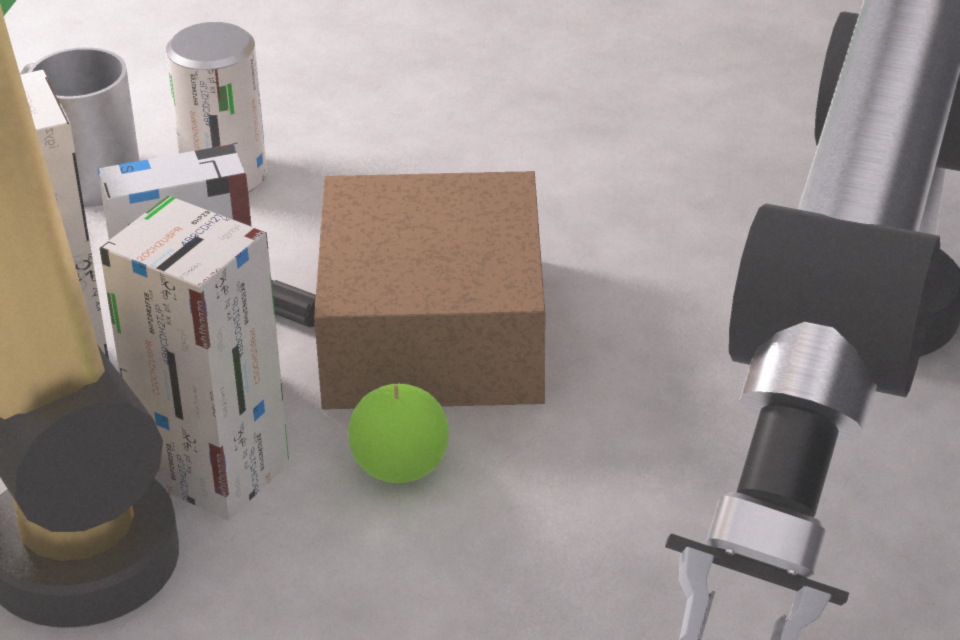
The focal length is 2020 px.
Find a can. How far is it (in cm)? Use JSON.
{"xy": [218, 93], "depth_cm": 149.0}
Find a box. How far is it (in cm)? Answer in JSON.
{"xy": [200, 349], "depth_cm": 118.8}
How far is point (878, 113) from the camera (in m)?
1.164
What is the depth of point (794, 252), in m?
1.082
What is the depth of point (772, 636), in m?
1.068
